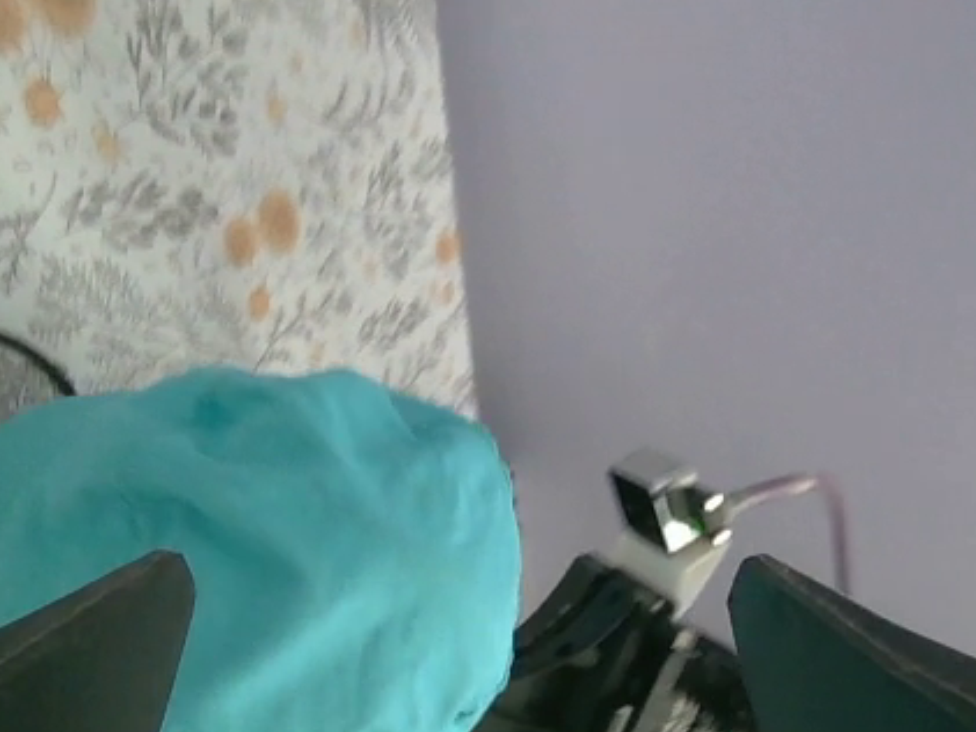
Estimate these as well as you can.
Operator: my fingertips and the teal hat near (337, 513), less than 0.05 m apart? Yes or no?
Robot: no
